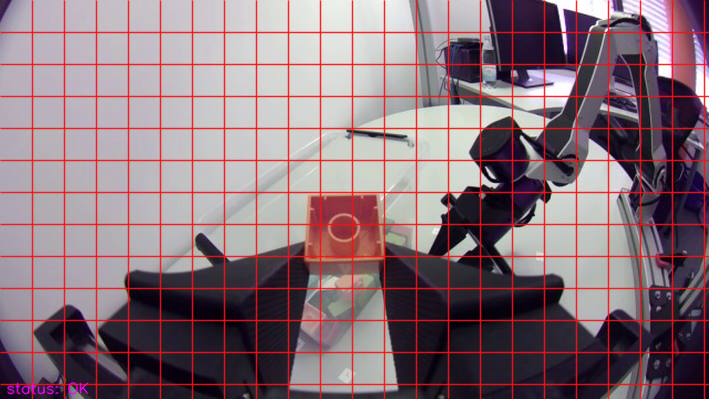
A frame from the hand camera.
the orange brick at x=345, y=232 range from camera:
10.3 cm
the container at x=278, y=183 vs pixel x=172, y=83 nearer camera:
The container at x=278, y=183
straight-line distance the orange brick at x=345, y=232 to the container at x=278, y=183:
27.3 cm
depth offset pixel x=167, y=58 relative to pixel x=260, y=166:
-26.7 cm
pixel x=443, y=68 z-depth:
140.1 cm
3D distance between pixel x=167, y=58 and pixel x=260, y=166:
37.9 cm
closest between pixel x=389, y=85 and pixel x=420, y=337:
Pixel x=420, y=337
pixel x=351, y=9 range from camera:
81.4 cm
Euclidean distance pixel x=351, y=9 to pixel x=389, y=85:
40.9 cm
